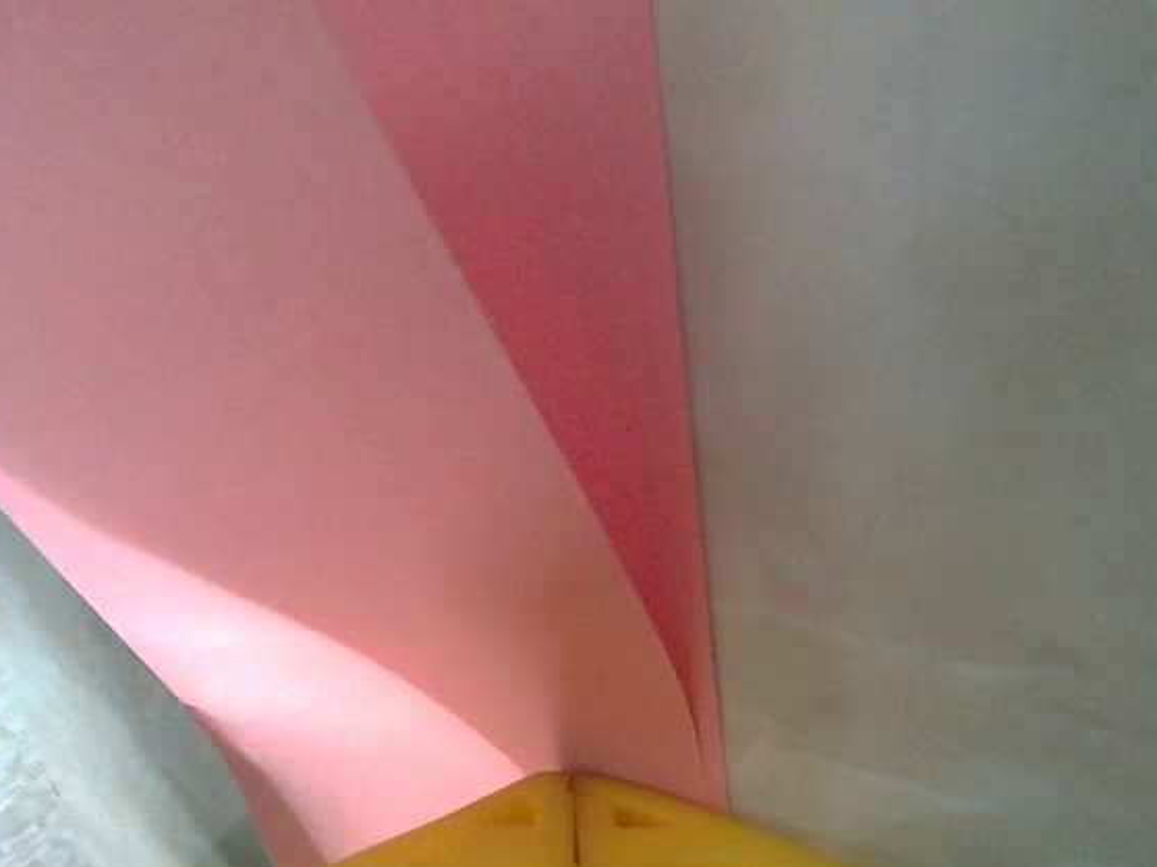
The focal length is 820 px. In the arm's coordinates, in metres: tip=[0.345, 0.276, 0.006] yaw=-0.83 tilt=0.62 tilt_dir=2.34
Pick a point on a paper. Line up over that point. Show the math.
Paper: pixel (214, 361)
Going straight down, the gripper lands at: (582, 814)
Gap right in the picture ≈ -0.050 m
Gap up in the picture ≈ 0.046 m
Picture right, in the arm's axes = (cos(yaw), sin(yaw)) = (cos(-0.83), sin(-0.83)) = (0.675, -0.738)
Picture up, in the arm's axes = (-sin(yaw), cos(yaw)) = (0.738, 0.675)
Move = gap right × picture right + gap up × picture up = -0.050 × (0.675, -0.738) + 0.046 × (0.738, 0.675) = (0.000, 0.068) m
Target = tip + move = (0.345, 0.276) + (0.000, 0.068) = (0.345, 0.344) m
Length of the move = √(0.000² + 0.068²) = 0.068 m
Lined up already (within 0.02 m)? 0.068 ≥ 0.02, so no
